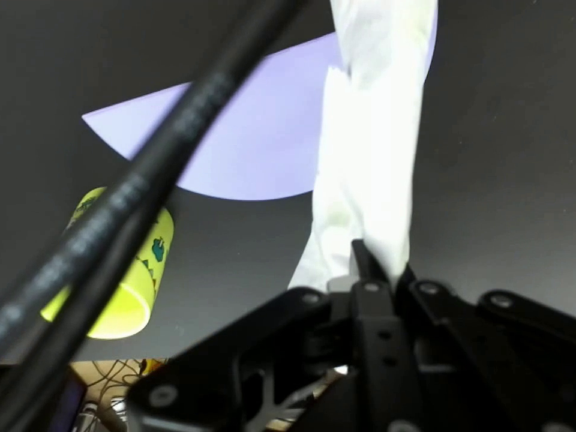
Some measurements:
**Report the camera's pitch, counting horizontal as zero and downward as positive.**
47°

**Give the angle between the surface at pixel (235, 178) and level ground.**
1°

